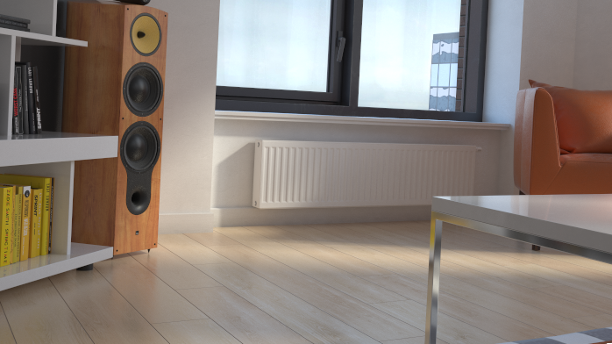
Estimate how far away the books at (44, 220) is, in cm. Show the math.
Opposite edges: (29, 175), (29, 256)
Physical size ≈ 29.2 cm
Size in pixels = 256 − 175 = 81 px
Focal length ≈ 780 px
Distance from the camera = focal length × physical size ÷ size in pixels = 780 × 29.2 ÷ 81 = 281.2 cm
